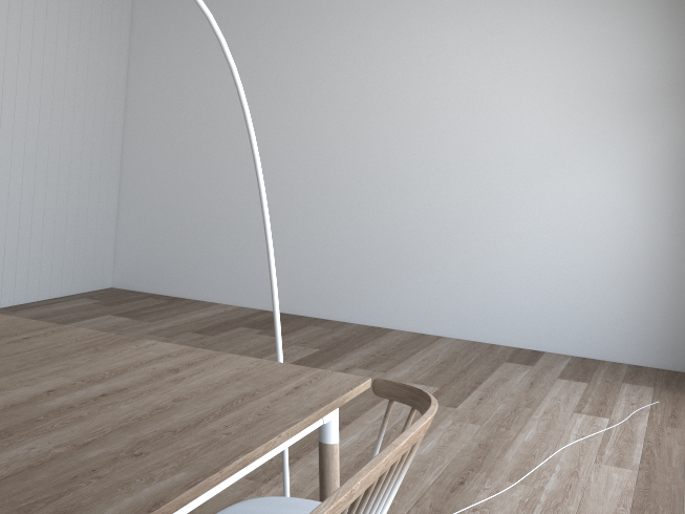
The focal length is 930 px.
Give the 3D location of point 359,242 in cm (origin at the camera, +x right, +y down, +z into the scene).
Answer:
(14, -12, 782)

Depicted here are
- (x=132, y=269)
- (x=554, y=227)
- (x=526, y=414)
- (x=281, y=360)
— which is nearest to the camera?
(x=281, y=360)

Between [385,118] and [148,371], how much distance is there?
5.31m

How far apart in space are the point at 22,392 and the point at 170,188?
6219 millimetres

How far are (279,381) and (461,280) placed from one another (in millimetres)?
5016

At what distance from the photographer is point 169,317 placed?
748 centimetres

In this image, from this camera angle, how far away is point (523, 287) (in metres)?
7.38

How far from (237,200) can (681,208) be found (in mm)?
3624

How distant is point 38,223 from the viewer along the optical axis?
7.57m

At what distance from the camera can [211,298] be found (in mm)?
8348

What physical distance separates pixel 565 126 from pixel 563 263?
1.05m

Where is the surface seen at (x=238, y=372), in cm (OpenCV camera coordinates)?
(-30, 33, 272)

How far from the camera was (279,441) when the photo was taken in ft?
7.15

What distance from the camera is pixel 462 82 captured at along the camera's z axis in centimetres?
741

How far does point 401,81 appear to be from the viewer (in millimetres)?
7586

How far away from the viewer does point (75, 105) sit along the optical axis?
25.7ft

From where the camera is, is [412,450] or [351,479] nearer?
[351,479]

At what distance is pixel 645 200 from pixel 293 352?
2.84m

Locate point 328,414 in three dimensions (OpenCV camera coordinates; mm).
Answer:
(-39, 440, 2669)

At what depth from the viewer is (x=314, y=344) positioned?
6902 mm

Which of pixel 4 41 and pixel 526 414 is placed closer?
pixel 526 414

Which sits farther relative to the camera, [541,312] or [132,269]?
[132,269]

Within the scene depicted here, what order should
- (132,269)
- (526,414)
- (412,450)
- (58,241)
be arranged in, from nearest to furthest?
(412,450)
(526,414)
(58,241)
(132,269)
